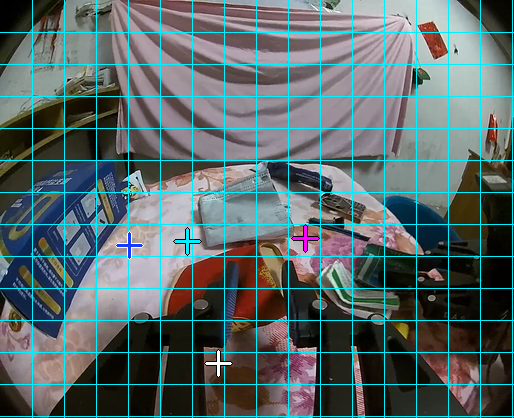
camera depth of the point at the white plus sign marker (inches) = 3.9
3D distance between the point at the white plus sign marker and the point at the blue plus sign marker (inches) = 5.5
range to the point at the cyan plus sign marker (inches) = 7.2
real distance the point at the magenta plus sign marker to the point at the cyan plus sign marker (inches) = 4.8
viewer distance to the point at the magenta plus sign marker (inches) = 8.1
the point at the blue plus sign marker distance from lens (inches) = 6.5
